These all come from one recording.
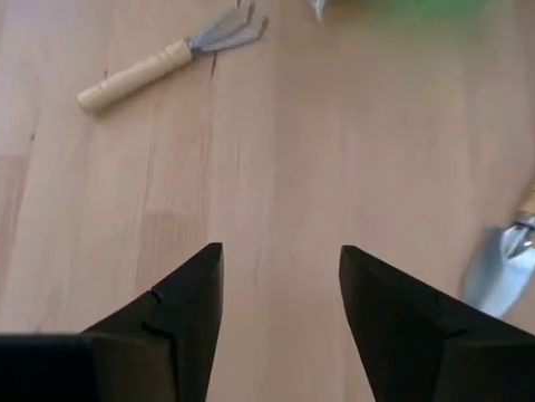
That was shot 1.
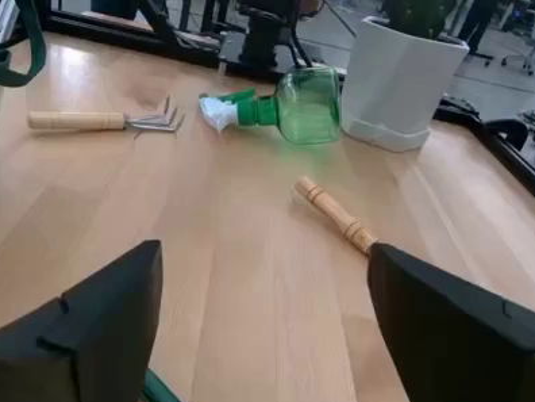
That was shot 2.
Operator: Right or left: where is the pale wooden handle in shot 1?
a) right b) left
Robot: b
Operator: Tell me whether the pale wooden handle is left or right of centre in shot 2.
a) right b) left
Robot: b
